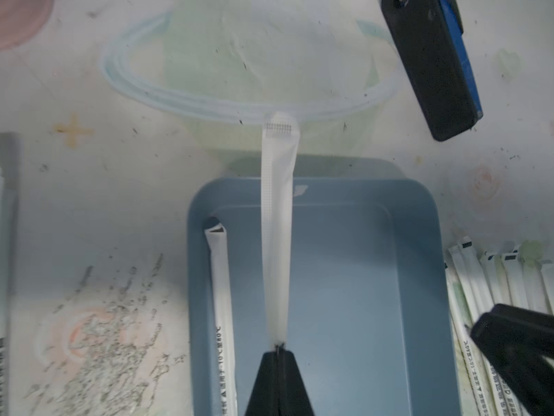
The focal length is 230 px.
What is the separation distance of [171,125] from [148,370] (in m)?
0.165

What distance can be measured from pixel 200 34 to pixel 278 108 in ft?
0.272

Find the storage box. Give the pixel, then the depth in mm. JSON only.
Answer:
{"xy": [347, 274], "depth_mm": 197}

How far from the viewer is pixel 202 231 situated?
173mm

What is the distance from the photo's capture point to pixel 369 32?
246 millimetres

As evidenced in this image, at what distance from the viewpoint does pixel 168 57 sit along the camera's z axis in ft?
0.623

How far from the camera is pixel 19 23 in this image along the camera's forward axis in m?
0.162

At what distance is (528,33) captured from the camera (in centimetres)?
31.5

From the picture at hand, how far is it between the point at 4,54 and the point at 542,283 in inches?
20.50

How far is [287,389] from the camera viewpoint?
6.8 cm

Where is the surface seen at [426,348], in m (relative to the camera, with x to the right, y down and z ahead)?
(0.122, 0.107, 0.183)

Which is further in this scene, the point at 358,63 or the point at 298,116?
the point at 358,63

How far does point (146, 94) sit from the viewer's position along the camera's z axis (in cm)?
18.1

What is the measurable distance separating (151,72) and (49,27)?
6.9 centimetres

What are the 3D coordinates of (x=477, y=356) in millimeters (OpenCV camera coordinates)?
(200, 138, 222)

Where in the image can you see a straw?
(276, 234)

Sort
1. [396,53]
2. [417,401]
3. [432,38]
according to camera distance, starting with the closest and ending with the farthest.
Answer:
[417,401] → [432,38] → [396,53]

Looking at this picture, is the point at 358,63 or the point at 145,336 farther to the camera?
the point at 358,63

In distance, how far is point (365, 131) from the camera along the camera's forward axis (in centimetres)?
22.7
